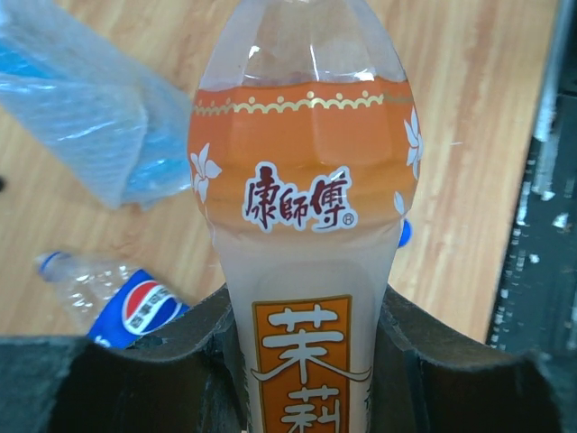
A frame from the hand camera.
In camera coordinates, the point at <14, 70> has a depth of 0.245m.
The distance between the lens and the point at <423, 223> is 0.364m.
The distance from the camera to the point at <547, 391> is 0.032m.
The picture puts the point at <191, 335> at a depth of 0.080m.
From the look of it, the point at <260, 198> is 0.075m from the camera.
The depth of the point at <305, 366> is 0.090m.
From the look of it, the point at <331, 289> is 0.081m from the camera.
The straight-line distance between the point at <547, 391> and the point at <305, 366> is 0.064m.
